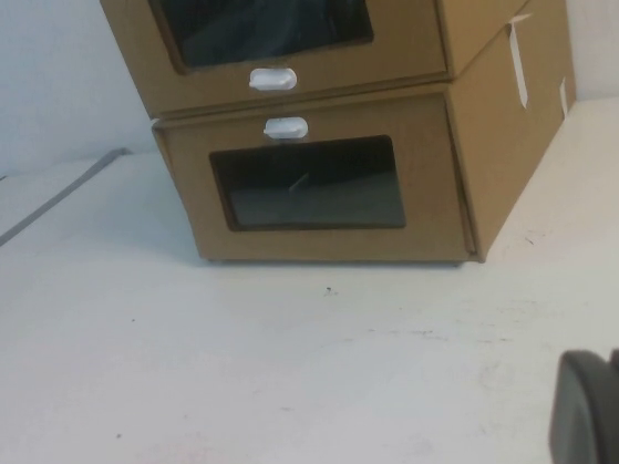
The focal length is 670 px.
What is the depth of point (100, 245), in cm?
80.0
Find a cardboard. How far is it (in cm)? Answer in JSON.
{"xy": [468, 144], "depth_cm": 48.3}
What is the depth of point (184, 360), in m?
0.52
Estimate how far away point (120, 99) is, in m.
1.09
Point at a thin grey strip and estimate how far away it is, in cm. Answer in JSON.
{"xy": [112, 155], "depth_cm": 115.8}
